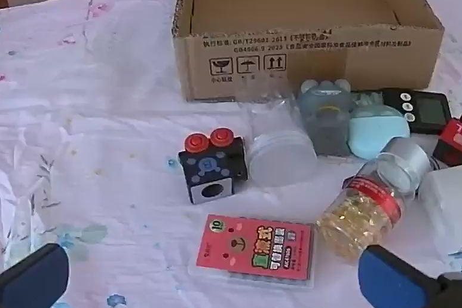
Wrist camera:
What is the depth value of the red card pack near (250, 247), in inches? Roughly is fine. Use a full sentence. From where the picture was taken, the red card pack near (250, 247) is about 12 inches away.
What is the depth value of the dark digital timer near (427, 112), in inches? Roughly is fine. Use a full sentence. From where the picture was taken, the dark digital timer near (427, 112) is about 15 inches away.
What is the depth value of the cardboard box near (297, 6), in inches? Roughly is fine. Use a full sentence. From where the picture was taken, the cardboard box near (297, 6) is about 20 inches away.
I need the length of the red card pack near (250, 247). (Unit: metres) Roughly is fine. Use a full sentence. Measured along its longest side, the red card pack near (250, 247) is about 0.08 metres.
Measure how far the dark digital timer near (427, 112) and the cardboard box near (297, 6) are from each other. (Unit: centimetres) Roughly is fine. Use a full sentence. The direct distance between the dark digital timer near (427, 112) and the cardboard box near (297, 6) works out to 21 centimetres.
